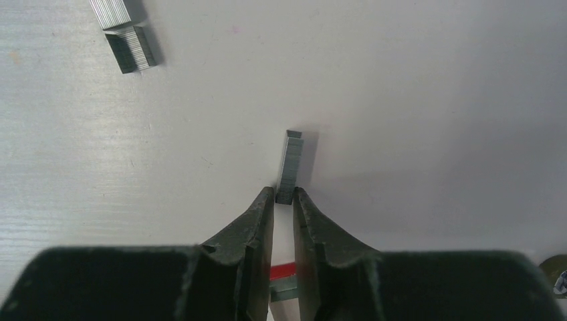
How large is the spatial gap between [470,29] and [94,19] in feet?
0.533

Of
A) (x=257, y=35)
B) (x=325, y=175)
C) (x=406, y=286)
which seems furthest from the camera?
(x=325, y=175)

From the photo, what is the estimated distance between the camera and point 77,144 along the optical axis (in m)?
0.139

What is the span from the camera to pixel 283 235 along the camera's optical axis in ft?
0.532

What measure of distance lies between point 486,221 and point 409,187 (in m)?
0.054

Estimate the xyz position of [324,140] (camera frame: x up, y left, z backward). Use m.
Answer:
(0.010, -0.019, -0.143)

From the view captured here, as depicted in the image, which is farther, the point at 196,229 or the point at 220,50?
the point at 196,229

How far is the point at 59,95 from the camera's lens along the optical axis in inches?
5.12

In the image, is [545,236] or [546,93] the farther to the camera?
[545,236]

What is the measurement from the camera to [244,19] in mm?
122

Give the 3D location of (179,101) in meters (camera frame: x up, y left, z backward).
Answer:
(0.028, 0.050, -0.133)

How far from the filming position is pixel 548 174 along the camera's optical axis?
15.4cm

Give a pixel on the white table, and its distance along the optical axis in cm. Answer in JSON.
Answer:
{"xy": [434, 99], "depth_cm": 13.7}

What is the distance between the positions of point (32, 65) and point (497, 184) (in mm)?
235

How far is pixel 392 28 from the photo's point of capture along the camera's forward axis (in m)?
0.125

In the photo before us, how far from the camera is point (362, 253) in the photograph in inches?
2.79

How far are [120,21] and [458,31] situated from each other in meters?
0.144

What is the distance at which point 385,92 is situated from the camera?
135mm
